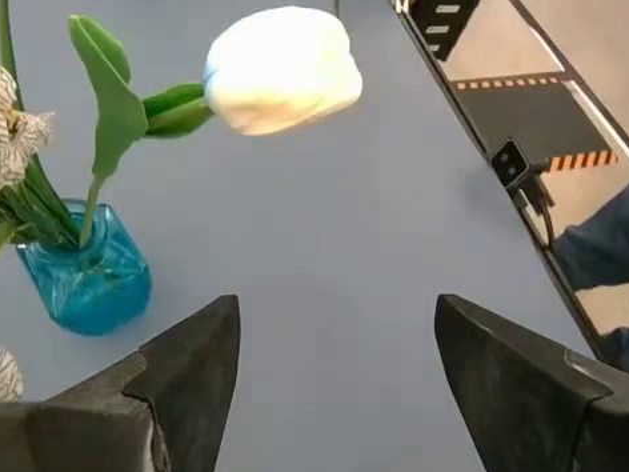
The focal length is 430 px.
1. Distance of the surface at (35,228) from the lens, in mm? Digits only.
219
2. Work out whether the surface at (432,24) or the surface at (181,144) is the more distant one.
surface at (432,24)
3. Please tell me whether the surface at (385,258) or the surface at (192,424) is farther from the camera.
surface at (385,258)
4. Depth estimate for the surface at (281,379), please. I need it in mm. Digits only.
355
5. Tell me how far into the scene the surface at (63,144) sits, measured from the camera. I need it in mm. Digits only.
428
